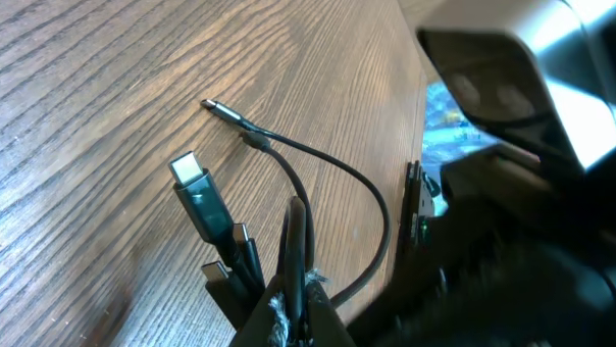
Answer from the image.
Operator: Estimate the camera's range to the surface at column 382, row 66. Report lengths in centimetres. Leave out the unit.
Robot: 59.3
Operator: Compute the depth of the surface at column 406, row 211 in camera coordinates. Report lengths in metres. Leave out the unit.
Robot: 0.511
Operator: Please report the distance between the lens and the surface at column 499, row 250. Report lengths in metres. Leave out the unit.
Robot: 0.094
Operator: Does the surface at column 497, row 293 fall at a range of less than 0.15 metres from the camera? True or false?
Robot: true
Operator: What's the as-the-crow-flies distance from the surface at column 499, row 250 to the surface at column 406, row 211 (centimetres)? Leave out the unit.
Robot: 43.0
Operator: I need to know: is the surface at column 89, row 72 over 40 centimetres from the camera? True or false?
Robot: false
